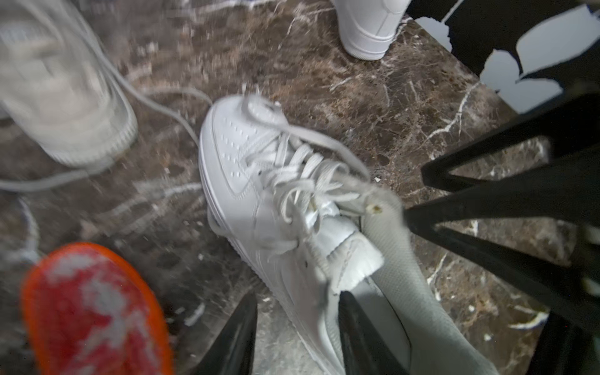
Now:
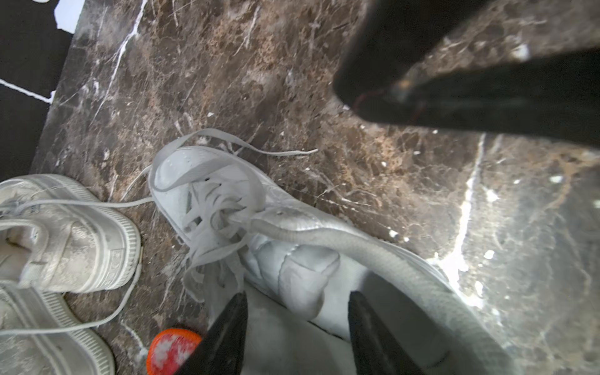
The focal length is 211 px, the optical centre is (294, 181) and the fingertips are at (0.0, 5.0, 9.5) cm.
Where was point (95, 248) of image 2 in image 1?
[99, 108]
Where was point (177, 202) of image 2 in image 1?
[244, 138]
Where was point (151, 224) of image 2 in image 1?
[156, 135]
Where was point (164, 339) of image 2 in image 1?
[85, 253]
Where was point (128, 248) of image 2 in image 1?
[121, 137]
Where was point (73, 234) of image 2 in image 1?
[89, 77]
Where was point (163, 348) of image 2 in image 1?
[75, 264]
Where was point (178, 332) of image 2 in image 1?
[112, 256]
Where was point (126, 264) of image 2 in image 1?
[104, 149]
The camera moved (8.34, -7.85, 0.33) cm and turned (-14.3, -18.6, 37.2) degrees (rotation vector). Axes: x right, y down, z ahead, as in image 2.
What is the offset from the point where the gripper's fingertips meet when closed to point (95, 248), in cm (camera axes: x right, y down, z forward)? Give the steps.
Match in image 1: (99, 108)
Lens distortion: small, but non-square pixels can throw off triangulation
Depth by eye ≈ 22.0 cm
Right of the camera ≈ -20.8 cm
Down from the camera ≈ 6.6 cm
From the fingertips = (right, down, depth) − fingertips = (-20.8, 6.6, 22.0) − (0.0, 5.0, 9.5) = (-20.8, 1.6, 12.5) cm
Between the fingers? no
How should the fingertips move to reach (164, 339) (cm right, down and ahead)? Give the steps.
Match in image 1: (85, 253)
Lens distortion: small, but non-square pixels can throw off triangulation
Depth by eye ≈ 22.7 cm
Right of the camera ≈ -14.0 cm
Down from the camera ≈ 16.0 cm
From the fingertips = (right, down, depth) − fingertips = (-14.0, 16.0, 22.7) − (0.0, 5.0, 9.5) = (-14.0, 11.0, 13.2) cm
Between the fingers? no
